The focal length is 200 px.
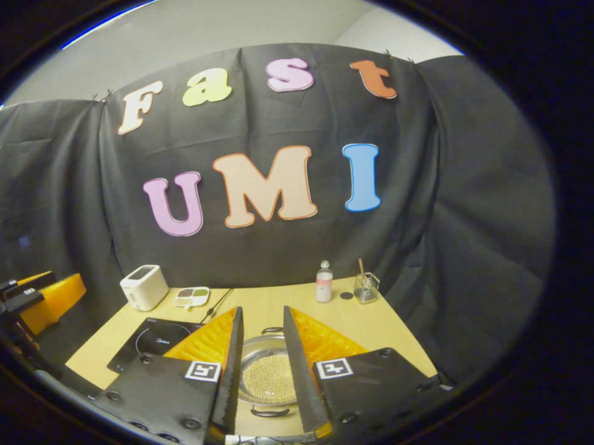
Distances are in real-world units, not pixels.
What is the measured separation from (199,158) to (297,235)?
1.734ft

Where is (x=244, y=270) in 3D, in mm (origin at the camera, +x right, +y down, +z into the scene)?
(-221, 236, 814)

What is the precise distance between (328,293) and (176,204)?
719 mm

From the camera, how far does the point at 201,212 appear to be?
71.9cm

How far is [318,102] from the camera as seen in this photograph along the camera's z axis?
2.313ft

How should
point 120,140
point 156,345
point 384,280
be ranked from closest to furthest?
1. point 156,345
2. point 120,140
3. point 384,280

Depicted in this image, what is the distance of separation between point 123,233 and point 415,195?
1410mm

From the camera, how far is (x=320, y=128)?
728 mm

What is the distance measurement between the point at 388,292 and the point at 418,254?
284mm

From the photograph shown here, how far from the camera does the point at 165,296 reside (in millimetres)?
709

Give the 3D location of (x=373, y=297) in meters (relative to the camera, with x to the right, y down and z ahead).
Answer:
(0.305, 0.318, 0.678)

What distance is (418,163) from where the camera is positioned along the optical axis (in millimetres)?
795

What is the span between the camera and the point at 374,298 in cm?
67.8

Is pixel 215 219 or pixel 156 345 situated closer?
pixel 156 345

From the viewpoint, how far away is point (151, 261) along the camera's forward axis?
0.723 metres

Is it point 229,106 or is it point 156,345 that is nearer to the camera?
point 156,345

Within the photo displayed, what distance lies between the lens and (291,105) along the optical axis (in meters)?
0.694

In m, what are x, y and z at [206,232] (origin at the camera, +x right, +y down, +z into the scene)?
(-0.365, 0.044, 0.746)

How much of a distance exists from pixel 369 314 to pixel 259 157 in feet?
2.545

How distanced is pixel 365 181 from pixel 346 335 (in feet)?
2.183

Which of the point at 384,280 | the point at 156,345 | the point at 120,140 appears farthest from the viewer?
the point at 384,280

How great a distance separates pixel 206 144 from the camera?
67.0 centimetres

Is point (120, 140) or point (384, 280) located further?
point (384, 280)
